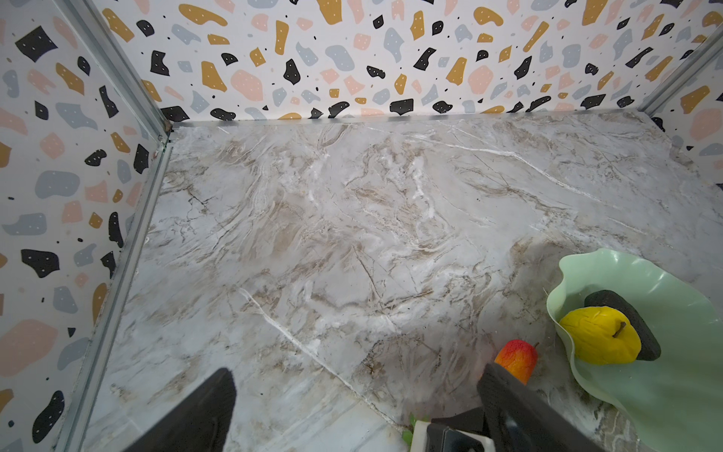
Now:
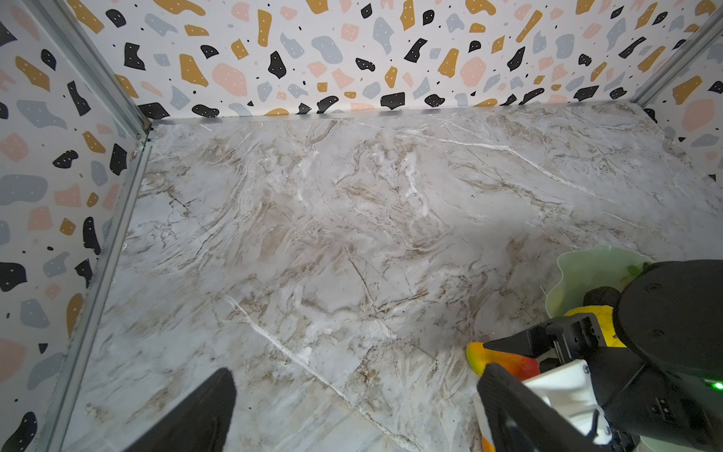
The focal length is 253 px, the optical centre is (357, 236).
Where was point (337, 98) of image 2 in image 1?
[348, 104]
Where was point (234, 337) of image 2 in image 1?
[247, 327]
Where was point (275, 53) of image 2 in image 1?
[290, 61]
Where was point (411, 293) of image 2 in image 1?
[417, 291]
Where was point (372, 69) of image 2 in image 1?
[382, 76]
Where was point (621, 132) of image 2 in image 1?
[627, 140]
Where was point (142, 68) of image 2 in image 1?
[167, 74]
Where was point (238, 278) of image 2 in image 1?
[252, 273]
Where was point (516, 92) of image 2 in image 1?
[523, 99]
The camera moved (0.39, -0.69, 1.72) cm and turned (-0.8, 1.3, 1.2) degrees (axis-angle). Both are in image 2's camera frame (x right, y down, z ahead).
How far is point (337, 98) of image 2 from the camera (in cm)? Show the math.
In image 1: (348, 104)
Lens distortion: small, but non-square pixels can throw off triangulation
Estimated depth ≈ 54.6 cm
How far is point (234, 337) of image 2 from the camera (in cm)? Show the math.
In image 1: (247, 327)
Lens distortion: small, but non-square pixels can throw off triangulation
Estimated depth ≈ 32.5 cm
